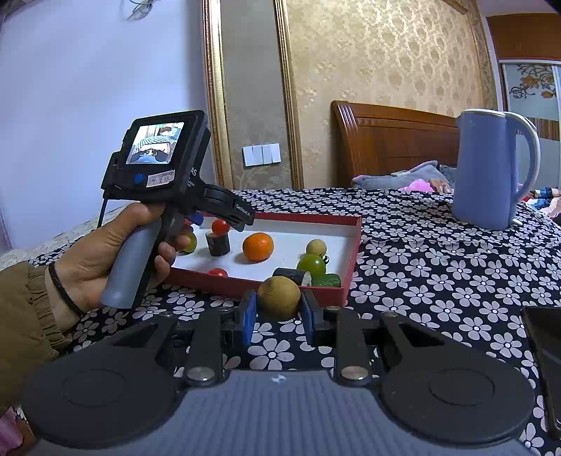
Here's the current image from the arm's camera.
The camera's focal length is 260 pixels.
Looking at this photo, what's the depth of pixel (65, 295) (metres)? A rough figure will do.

0.17 metres or so.

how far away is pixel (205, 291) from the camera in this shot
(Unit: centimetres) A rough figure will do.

It's roughly 30 centimetres from the lens.

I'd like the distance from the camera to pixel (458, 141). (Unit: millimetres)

Its depth is about 1570 millimetres.

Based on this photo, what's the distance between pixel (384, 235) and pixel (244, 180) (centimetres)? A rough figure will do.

Around 87 centimetres.

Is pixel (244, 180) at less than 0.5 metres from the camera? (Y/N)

N

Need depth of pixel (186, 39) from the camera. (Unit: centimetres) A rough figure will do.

That's 94 centimetres.

